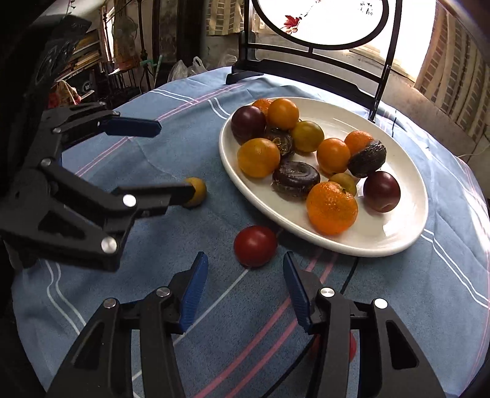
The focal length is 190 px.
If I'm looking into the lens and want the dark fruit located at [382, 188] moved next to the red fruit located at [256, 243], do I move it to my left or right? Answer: Right.
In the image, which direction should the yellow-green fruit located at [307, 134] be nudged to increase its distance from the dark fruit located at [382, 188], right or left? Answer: Left.
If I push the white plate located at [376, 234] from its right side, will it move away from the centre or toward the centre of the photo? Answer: Toward the centre.
